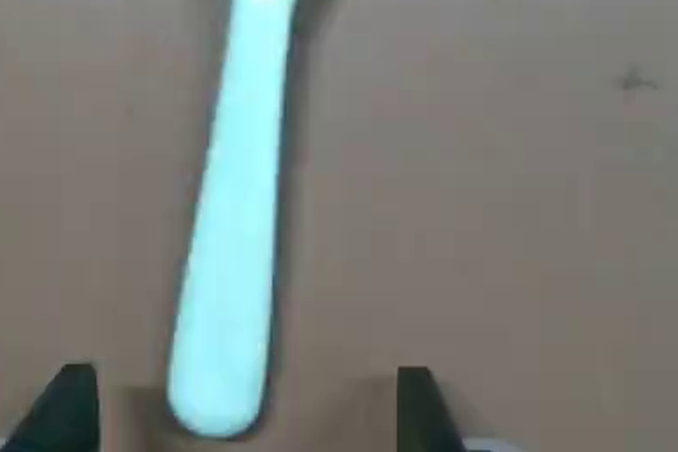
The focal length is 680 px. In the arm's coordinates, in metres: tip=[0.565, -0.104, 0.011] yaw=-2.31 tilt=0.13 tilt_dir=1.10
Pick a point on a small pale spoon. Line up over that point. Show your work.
Small pale spoon: pixel (252, 74)
Going straight down, the gripper lands at: (251, 387)
Gap right in the image ~ 0.002 m
Gap up in the image ~ 0.072 m
Image right, in the arm's axes = (cos(yaw), sin(yaw)) = (cos(-2.31), sin(-2.31)) = (-0.674, -0.739)
Image up, in the arm's axes = (-sin(yaw), cos(yaw)) = (0.739, -0.674)
Move = gap right * image right + gap up * image up = 0.002 * (-0.674, -0.739) + 0.072 * (0.739, -0.674) = (0.052, -0.050) m
Target = tip + move = (0.565, -0.104) + (0.052, -0.050) = (0.617, -0.154) m
Length of the move = sqrt(0.052**2 + (-0.050)**2) = 0.072 m
Lined up already (within 0.02 m)? 0.072 >= 0.02, so no
